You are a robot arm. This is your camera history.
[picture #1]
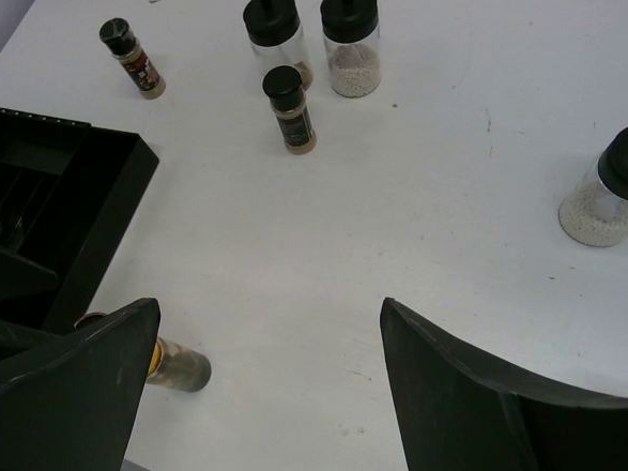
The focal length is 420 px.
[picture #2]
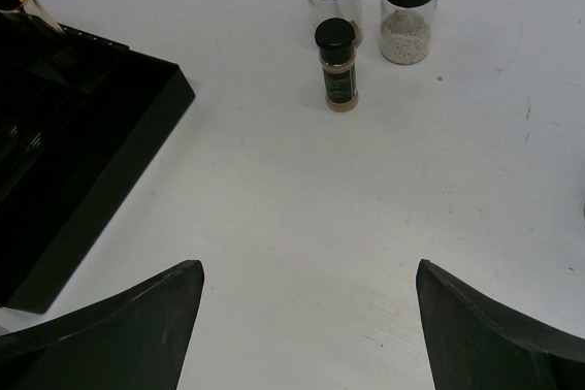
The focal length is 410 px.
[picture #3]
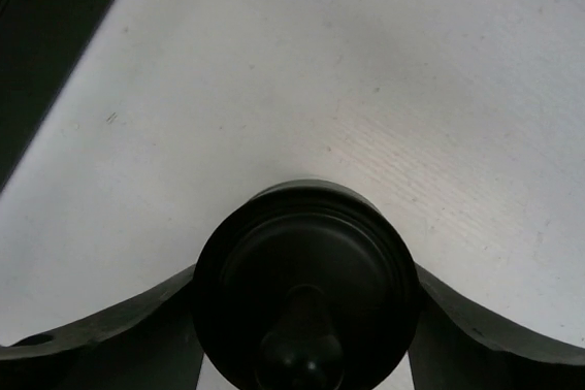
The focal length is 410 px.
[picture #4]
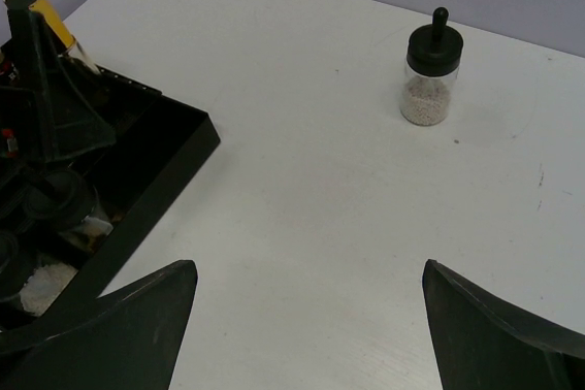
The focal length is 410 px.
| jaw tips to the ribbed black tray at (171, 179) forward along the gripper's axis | 27.2 cm. |
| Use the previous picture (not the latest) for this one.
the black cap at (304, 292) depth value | 10.1 cm. |
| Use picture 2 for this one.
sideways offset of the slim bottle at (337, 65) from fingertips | 1.7 cm right. |
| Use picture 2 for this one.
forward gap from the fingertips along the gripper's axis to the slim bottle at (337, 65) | 32.1 cm. |
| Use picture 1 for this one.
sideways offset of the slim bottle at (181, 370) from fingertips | 9.1 cm left. |
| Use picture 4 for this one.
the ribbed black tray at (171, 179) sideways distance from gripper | 18.3 cm left. |
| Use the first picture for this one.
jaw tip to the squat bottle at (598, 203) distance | 35.6 cm. |
